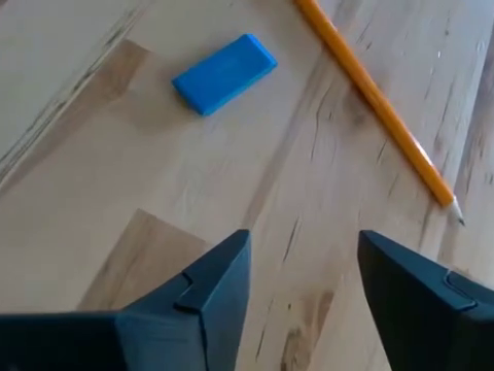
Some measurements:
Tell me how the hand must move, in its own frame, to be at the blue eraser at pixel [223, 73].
0.034 m to the left; 0.050 m up; 0.057 m forward.
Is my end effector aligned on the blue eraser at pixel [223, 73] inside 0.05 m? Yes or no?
No.
